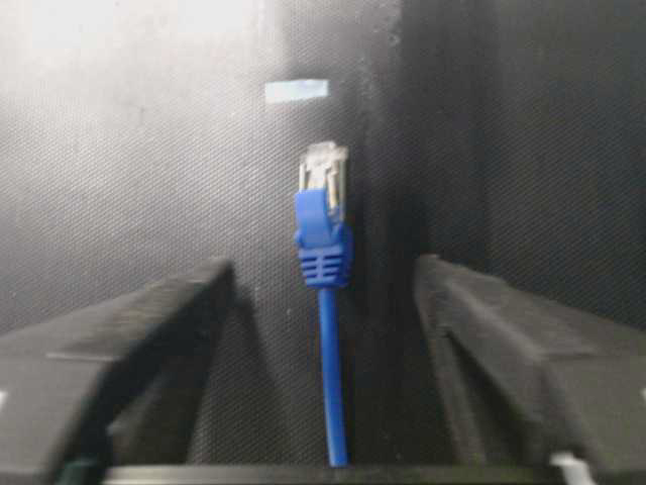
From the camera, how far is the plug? Around 162 millimeters.
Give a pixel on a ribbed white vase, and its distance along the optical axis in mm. I can't see the ribbed white vase here.
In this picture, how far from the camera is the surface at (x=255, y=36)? Estimated at 187 millimeters.
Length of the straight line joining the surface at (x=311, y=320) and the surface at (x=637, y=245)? Best guess: 84 millimeters.
